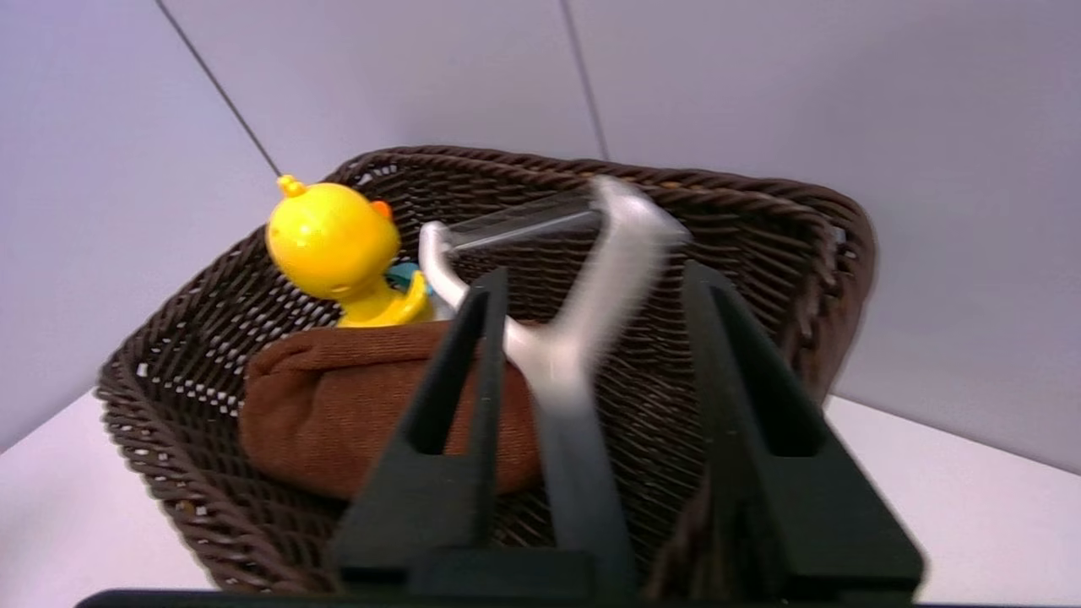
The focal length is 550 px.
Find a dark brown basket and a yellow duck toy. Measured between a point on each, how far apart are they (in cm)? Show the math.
Dark brown basket: pixel (760, 254), depth ≈ 19.1 cm
Yellow duck toy: pixel (338, 248), depth ≈ 25.7 cm
Offset across the image ≈ 17.2 cm
Depth offset = 25.7 - 19.1 = 6.6 cm
Total distance = sqrt(offset across the image^2 + depth offset^2) = sqrt(17.2^2 + 6.6^2) = 18.4 cm
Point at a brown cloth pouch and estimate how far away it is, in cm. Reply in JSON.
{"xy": [338, 414], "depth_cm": 20.7}
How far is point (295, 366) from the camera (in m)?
0.216
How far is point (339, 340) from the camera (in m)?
0.220
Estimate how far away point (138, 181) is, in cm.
44.1
